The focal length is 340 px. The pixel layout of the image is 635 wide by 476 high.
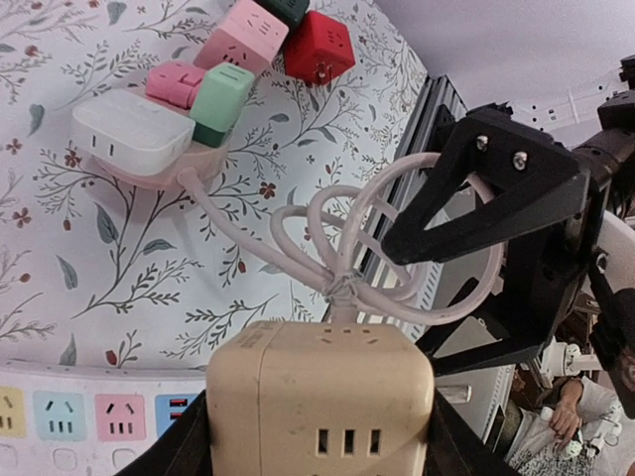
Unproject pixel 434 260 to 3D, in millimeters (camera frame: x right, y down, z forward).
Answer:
(41, 9, 111)

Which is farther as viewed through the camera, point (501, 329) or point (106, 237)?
point (106, 237)

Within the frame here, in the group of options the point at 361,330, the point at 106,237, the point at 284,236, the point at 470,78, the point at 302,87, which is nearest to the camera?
the point at 361,330

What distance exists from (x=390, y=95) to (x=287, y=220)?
11.70 inches

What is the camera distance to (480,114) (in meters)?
0.13

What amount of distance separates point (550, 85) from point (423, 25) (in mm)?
321

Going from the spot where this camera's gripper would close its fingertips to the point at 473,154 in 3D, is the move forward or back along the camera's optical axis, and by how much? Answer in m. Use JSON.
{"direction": "forward", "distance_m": 0.041}

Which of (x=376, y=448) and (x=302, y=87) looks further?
(x=302, y=87)

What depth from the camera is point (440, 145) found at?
1.811 ft

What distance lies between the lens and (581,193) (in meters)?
0.10

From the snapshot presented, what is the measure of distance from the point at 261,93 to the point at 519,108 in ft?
1.24

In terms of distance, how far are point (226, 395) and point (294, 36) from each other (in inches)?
14.50

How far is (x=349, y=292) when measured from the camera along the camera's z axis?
146 mm

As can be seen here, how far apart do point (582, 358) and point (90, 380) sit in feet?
3.64

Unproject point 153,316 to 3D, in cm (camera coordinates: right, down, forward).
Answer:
(-12.1, 6.3, 23.0)

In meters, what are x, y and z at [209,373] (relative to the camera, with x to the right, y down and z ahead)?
(-0.026, 0.035, 0.076)

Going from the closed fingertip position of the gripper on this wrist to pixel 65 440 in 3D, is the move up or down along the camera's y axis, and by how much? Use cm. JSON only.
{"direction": "down", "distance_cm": 7.9}

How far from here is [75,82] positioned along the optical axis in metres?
0.21

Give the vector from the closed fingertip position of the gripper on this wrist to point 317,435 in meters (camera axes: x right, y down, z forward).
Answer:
(0.001, -0.004, -0.022)

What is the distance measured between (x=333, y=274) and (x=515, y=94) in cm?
75.3

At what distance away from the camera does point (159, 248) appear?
24.2 centimetres

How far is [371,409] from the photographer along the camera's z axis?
0.07 metres

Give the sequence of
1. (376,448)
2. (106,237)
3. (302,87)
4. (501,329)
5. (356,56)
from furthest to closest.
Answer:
(356,56)
(302,87)
(106,237)
(501,329)
(376,448)

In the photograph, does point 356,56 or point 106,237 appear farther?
point 356,56

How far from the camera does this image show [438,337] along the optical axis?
0.18 metres

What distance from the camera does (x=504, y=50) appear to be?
22.06 inches

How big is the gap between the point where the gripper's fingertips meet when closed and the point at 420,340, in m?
0.11
